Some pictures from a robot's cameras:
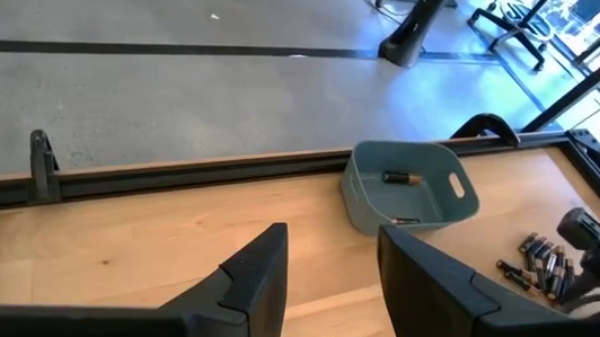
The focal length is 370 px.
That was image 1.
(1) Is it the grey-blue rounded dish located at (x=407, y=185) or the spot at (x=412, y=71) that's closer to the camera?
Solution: The grey-blue rounded dish located at (x=407, y=185)
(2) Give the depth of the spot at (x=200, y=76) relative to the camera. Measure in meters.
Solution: 1.69 m
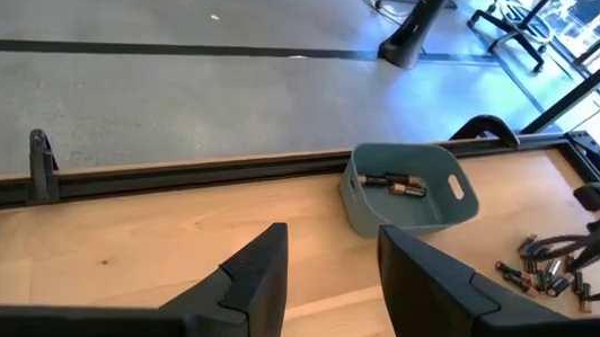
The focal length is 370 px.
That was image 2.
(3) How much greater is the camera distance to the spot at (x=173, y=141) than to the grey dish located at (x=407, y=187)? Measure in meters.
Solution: 0.95 m
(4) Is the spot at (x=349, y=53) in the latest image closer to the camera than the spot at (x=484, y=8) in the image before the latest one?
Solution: Yep
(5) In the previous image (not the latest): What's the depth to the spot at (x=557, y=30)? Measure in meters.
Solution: 3.17 m
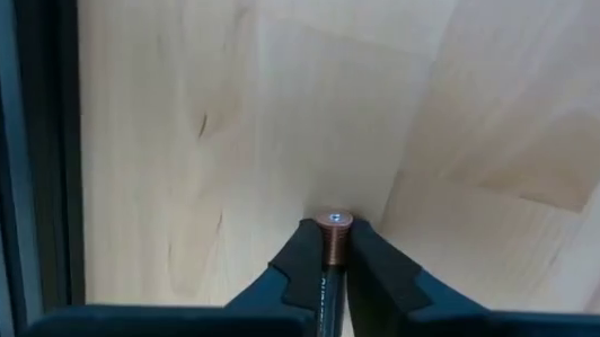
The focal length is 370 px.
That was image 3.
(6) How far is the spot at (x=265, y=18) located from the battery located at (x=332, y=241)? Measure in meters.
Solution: 0.06 m
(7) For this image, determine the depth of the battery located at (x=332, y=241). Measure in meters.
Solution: 0.10 m
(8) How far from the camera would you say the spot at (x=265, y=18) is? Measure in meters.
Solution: 0.09 m
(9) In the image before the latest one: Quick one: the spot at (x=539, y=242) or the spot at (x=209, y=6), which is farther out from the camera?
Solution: The spot at (x=209, y=6)
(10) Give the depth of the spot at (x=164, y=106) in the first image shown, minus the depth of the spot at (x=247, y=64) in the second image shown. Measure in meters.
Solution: -0.33 m
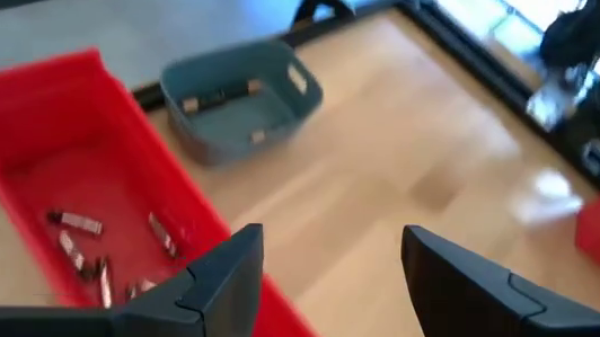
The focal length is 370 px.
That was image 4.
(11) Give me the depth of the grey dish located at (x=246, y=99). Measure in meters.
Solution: 0.42 m
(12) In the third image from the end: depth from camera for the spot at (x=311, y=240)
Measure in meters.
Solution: 0.40 m
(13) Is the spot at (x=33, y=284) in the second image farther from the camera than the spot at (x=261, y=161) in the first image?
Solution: Nope
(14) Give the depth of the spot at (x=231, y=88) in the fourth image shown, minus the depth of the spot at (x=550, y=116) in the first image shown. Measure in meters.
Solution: -1.76 m
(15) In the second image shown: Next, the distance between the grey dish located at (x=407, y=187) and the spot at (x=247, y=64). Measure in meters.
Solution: 1.53 m
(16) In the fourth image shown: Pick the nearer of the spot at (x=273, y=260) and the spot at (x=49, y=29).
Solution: The spot at (x=273, y=260)
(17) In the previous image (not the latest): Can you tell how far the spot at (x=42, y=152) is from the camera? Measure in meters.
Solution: 0.10 m
